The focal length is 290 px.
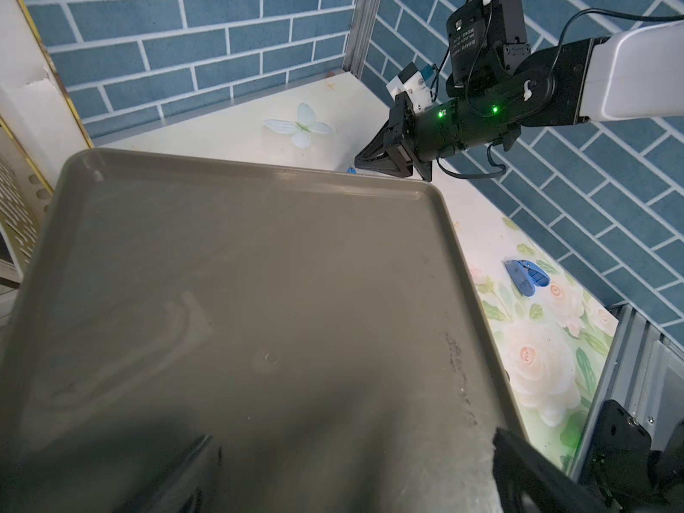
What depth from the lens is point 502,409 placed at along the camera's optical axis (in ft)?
0.428

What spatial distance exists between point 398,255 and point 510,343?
0.343 meters

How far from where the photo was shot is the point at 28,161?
19.7 cm

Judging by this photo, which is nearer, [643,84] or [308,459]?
[308,459]

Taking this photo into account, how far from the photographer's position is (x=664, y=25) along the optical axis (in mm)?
193

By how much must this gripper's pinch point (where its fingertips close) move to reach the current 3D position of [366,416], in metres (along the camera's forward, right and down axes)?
(0.027, 0.006, 0.008)

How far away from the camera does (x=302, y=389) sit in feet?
0.390

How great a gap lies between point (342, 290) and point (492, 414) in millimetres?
91

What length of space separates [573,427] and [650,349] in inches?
10.08

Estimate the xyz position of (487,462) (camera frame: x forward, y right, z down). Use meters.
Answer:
(0.119, 0.065, 0.086)

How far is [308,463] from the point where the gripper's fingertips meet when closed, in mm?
29

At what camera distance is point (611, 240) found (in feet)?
1.593

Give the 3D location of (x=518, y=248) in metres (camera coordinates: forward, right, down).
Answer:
(0.503, 0.319, -0.013)

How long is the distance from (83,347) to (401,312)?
0.433ft

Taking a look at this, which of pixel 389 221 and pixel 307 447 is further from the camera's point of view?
pixel 389 221

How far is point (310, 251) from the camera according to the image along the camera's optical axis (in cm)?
15.2

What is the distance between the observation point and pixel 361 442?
0.372 ft

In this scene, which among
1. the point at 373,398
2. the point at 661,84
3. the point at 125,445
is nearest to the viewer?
the point at 125,445

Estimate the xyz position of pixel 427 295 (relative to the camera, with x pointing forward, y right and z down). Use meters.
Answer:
(0.155, 0.047, 0.021)

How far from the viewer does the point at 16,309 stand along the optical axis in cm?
10.5

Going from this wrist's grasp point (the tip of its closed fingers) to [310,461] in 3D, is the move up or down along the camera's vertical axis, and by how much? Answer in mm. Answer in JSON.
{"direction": "down", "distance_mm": 17}

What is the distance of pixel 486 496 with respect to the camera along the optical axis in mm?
113

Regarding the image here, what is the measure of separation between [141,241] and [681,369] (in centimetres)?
78.2

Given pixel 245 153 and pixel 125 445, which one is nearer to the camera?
pixel 125 445

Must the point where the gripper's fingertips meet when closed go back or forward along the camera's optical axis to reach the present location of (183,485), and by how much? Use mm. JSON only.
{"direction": "back", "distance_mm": 25}

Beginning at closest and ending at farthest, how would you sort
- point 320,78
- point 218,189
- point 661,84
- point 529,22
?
point 218,189, point 661,84, point 529,22, point 320,78

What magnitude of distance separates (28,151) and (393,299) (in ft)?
0.800
